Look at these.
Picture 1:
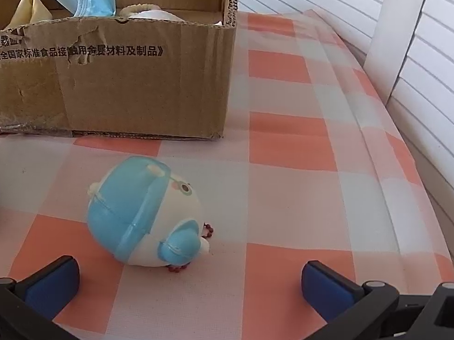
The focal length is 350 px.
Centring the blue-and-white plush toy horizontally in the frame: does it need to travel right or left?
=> Right
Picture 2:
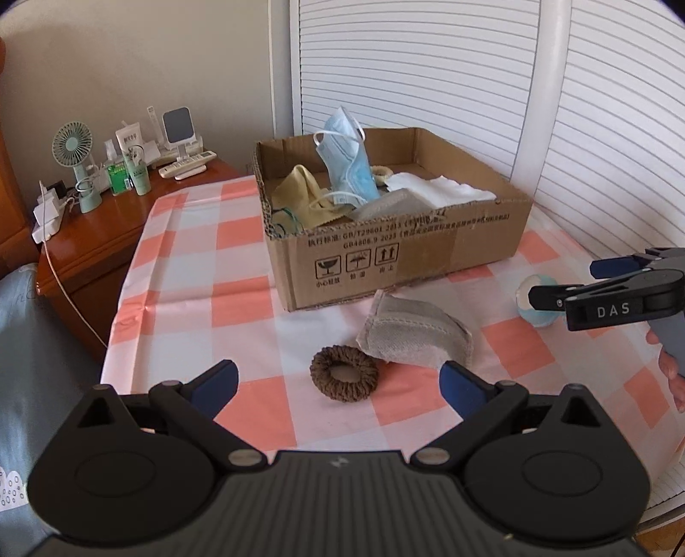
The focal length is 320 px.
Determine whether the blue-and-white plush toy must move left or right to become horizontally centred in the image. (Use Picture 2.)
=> Left
